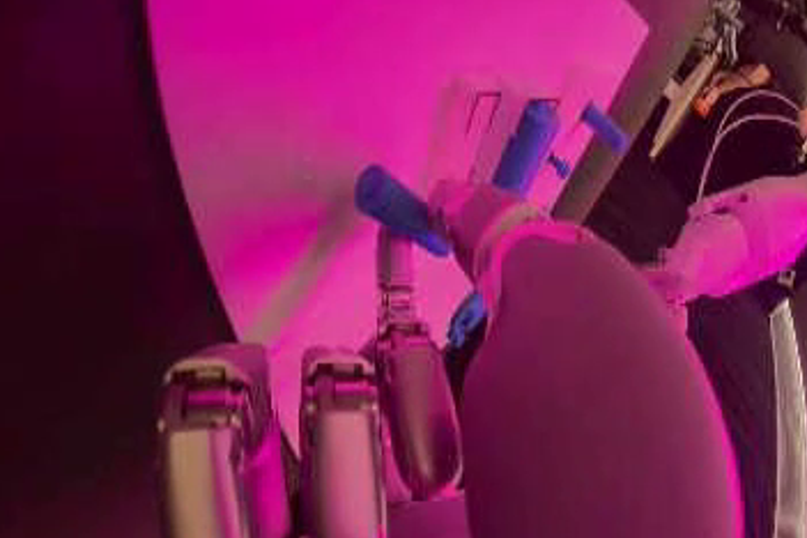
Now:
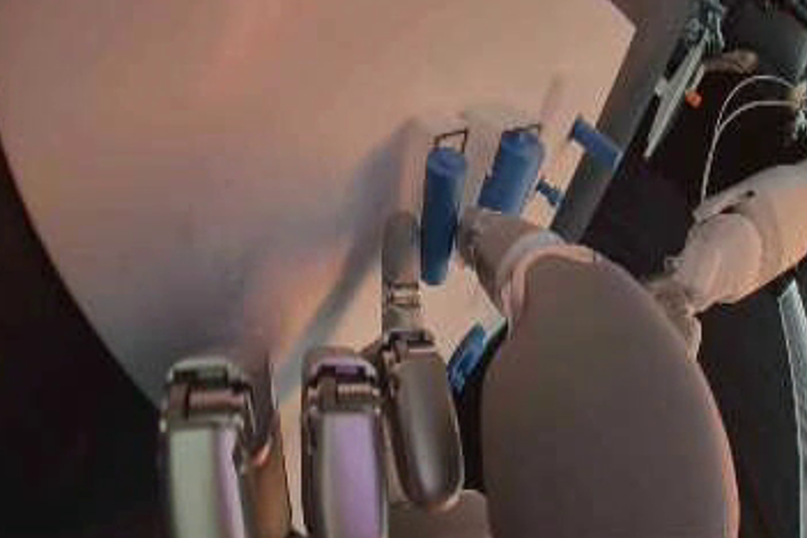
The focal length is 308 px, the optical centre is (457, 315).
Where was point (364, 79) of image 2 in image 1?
[425, 36]
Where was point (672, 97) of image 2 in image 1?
[682, 102]
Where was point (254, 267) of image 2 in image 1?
[316, 176]
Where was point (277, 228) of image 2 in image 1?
[340, 145]
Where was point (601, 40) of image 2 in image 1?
[614, 35]
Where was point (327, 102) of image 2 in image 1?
[396, 49]
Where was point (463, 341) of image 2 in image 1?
[465, 301]
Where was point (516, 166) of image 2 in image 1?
[535, 133]
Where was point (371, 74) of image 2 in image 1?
[430, 34]
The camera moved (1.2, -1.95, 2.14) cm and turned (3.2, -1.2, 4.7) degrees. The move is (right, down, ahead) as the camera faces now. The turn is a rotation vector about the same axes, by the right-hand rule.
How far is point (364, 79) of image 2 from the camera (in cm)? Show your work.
In image 1: (425, 36)
Lens distortion: too large to triangulate
Depth ≈ 8.2 cm
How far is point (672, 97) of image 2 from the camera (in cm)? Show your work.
In image 1: (682, 102)
Lens distortion: too large to triangulate
Depth ≈ 114.5 cm
